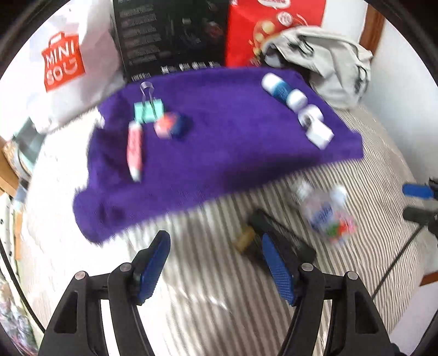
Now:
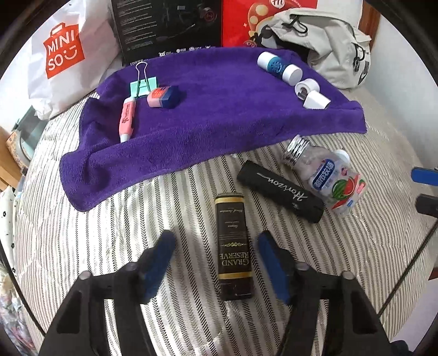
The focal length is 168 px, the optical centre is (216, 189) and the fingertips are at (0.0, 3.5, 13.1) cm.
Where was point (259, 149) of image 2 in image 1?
[265, 185]
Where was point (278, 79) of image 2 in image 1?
[282, 105]
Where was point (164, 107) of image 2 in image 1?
[173, 137]
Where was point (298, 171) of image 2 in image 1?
[300, 210]
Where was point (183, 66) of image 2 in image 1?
[188, 88]
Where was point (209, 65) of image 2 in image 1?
[215, 88]
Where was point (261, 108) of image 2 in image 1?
[267, 140]
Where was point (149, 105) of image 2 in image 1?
[157, 135]
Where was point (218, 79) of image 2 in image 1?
[224, 105]
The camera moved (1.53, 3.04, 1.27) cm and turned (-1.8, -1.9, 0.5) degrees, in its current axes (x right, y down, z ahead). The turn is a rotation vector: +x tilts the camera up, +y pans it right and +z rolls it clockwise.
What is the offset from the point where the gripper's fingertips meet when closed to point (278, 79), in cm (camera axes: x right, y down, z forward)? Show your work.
In image 1: (282, 105)
Lens distortion: too large to triangulate
Depth ≈ 22.0 cm
Right of the camera ≈ 10.3 cm
Down from the camera ≈ -18.1 cm
From the fingertips = (right, down, depth) - fingertips = (10.3, -18.1, 22.0) - (0.0, 3.5, 13.1) = (10.3, -21.6, 8.9) cm
Between the fingers? no
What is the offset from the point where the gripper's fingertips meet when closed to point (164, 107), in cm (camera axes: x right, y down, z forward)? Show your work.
In image 1: (173, 137)
Lens distortion: too large to triangulate
Depth ≈ 17.7 cm
Right of the camera ≈ -6.1 cm
Down from the camera ≈ -9.9 cm
From the fingertips = (right, down, depth) - fingertips = (-6.1, -9.9, 17.7) - (0.0, 3.5, 13.1) = (-6.1, -13.4, 4.6) cm
Between the fingers? no
